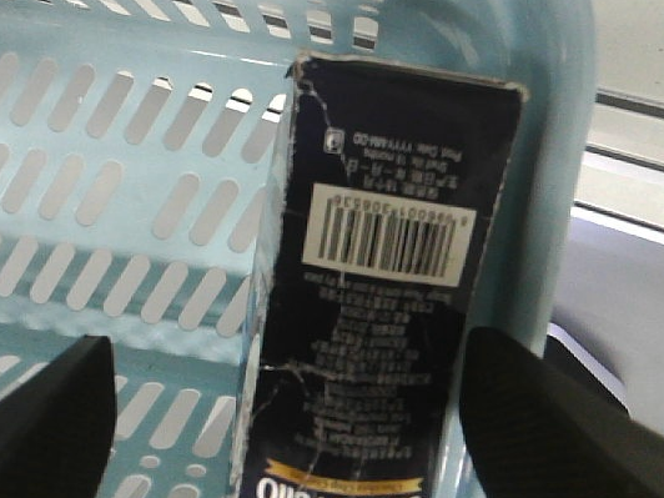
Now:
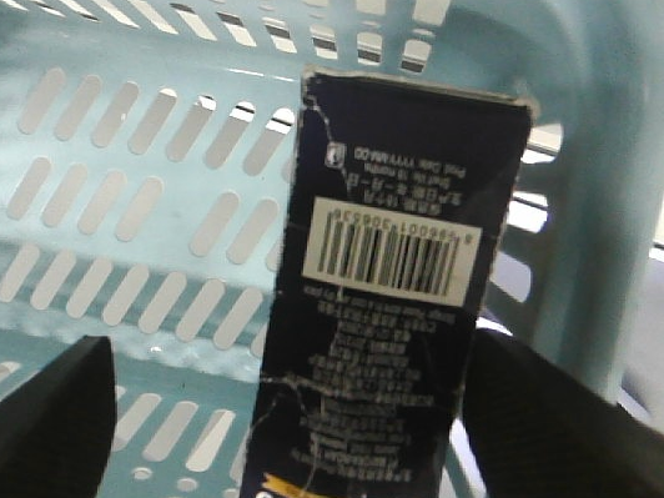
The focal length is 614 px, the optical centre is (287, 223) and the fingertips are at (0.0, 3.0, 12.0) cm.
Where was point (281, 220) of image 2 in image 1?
[245, 201]
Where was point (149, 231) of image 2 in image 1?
[110, 215]
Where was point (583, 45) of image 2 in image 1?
[510, 19]
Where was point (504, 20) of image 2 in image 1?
out of view
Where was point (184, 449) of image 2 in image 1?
[148, 428]
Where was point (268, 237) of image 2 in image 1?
[230, 217]
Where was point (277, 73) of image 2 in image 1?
[233, 52]
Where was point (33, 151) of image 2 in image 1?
out of view
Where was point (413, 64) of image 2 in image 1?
[365, 40]
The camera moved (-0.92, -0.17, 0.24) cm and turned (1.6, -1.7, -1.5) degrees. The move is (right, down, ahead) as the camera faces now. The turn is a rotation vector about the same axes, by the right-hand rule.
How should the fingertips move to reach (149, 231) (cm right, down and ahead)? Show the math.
In image 1: (110, 215)
Lens distortion: small
Without the rotation = (110, 215) rotated by (-1.6, 1.7, 1.5) degrees = (130, 228)
Parallax in x = 130 − 149 = -19 px
Pixels from centre = 130 − 287 = -157 px
Depth = (focal length × move right − pixels from centre × move ahead) ÷ parallax = (614 × (-0.92) − (-157) × 0.24) ÷ (-19) = (-564.88 − (-37.68)) ÷ (-19) = -527.2 ÷ (-19) = 27.7 cm
Right of the camera = (x − centre x) × depth ÷ focal length = (149 − 287) × 27.7 ÷ 614 = -6.2 cm
Down from the camera = (y − centre y) × depth ÷ focal length = (231 − 223) × 27.7 ÷ 614 = 0.4 cm
From the fingertips = (right, down, depth) − fingertips = (-6.2, 0.4, 27.7) − (0.0, 3.0, 12.0) = (-6.2, -2.6, 15.7) cm
Is that point where the fingertips would close? no
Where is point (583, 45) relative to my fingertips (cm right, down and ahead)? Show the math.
In image 1: (510, 19)
Lens distortion: small
Without the rotation = (510, 19) rotated by (-1.6, 1.7, 1.5) degrees = (534, 42)
Parallax in x = 534 − 583 = -49 px
Pixels from centre = 534 − 287 = 247 px
Depth = (focal length × move right − pixels from centre × move ahead) ÷ parallax = (614 × (-0.92) − 247 × 0.24) ÷ (-49) = (-564.88 − 59.28) ÷ (-49) = -624.16 ÷ (-49) = 12.7 cm
Right of the camera = (x − centre x) × depth ÷ focal length = (583 − 287) × 12.7 ÷ 614 = 6.1 cm
Down from the camera = (y − centre y) × depth ÷ focal length = (45 − 223) × 12.7 ÷ 614 = -3.7 cm
From the fingertips = (right, down, depth) − fingertips = (6.1, -3.7, 12.7) − (0.0, 3.0, 12.0) = (6.1, -6.7, 0.7) cm
Is that point where the fingertips would close? no
